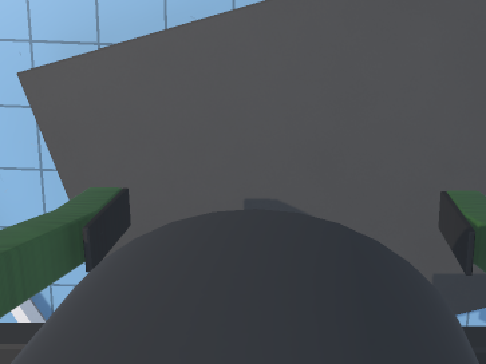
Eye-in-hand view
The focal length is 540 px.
Operator: Along the viewing direction, how far away is the box located at (311, 112)?
Robot: The camera is separated from the box located at (311, 112) by 18.9 centimetres.
Operator: Along the viewing direction, how far away is point (423, 166)?
Robot: The camera is separated from point (423, 166) by 19.0 centimetres.
Operator: Along the viewing direction, how far away is point (371, 79)?
Robot: The camera is separated from point (371, 79) by 18.2 centimetres.
